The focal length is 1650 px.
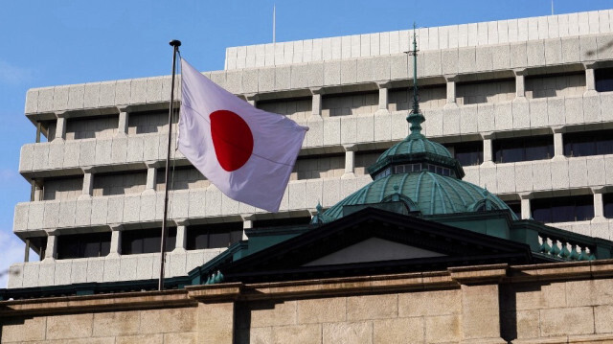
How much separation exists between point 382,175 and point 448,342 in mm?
33630

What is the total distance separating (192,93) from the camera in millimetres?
46469

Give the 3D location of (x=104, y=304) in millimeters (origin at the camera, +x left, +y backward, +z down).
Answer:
(4750, -38812, 3114)

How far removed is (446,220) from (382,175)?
1104 centimetres

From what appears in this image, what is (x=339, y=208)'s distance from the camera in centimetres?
6538

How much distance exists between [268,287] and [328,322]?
1.65 meters

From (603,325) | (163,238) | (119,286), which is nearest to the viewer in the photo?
(603,325)

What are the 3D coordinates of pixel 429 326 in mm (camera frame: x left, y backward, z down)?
(-2741, -36688, 3434)

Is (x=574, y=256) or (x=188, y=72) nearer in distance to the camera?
(x=188, y=72)

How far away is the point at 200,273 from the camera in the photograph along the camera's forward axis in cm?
5931

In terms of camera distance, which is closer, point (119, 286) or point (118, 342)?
point (118, 342)

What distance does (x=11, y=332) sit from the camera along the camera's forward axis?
3950cm

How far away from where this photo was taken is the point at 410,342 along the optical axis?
36.6m

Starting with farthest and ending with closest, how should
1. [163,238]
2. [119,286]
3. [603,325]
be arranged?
[119,286] > [163,238] > [603,325]

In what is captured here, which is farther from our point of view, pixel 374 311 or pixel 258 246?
pixel 258 246

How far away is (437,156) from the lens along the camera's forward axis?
6931cm

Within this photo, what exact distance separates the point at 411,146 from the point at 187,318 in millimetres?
33087

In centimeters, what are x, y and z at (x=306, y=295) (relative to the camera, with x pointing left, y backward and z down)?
(1, -3769, 283)

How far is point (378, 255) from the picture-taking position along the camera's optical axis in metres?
54.5

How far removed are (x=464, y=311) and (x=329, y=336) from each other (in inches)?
125

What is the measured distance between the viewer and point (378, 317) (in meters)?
37.1

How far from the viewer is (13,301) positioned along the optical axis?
130ft

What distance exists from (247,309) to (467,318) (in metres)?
5.23
